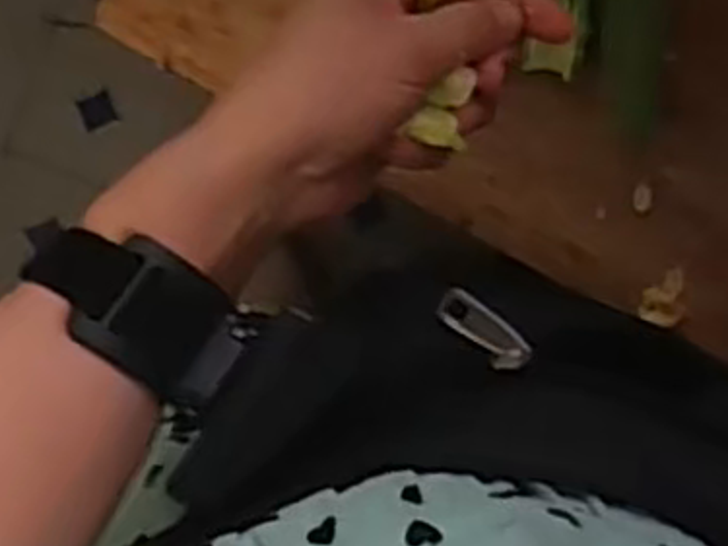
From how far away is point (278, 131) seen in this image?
0.392m

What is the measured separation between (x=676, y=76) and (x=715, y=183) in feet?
0.178

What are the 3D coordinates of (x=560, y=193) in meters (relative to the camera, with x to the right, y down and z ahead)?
(0.090, -0.036, 0.570)

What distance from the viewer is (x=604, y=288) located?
579 millimetres

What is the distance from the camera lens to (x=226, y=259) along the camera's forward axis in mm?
400

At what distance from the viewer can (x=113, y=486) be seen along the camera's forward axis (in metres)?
0.394

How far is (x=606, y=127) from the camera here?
1.839 feet

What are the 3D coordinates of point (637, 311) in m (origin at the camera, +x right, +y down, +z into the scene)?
(0.127, 0.018, 0.576)

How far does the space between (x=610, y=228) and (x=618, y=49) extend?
83 mm

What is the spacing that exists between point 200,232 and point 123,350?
41 mm

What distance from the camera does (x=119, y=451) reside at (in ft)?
1.282

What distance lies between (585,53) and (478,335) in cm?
17.7

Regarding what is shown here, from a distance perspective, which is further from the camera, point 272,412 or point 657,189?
point 657,189

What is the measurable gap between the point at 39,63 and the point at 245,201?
96.9 cm

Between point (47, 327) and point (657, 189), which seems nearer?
point (47, 327)

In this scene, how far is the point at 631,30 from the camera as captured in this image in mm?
548

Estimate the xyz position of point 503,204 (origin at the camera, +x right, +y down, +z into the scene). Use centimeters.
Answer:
(6.4, -3.1, 57.1)

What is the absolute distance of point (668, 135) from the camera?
57.0 cm

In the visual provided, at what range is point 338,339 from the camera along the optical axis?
16.04 inches

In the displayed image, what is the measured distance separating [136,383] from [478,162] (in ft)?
0.744

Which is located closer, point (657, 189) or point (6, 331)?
point (6, 331)
